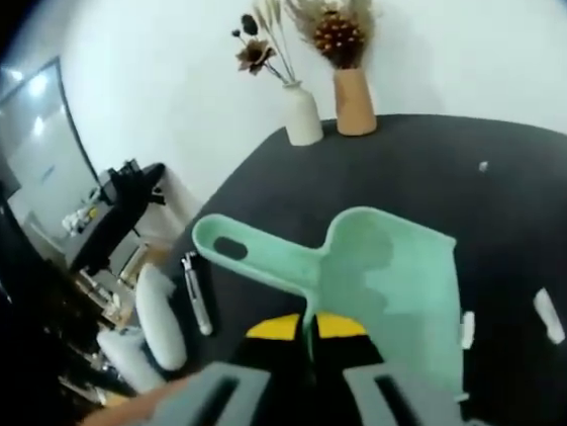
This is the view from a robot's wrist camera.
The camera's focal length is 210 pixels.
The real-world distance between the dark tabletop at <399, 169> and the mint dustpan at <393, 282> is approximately 0.20 m.
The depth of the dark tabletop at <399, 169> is 0.27 m.
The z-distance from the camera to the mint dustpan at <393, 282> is 0.13 m.
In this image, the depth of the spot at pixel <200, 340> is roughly 0.17 m.
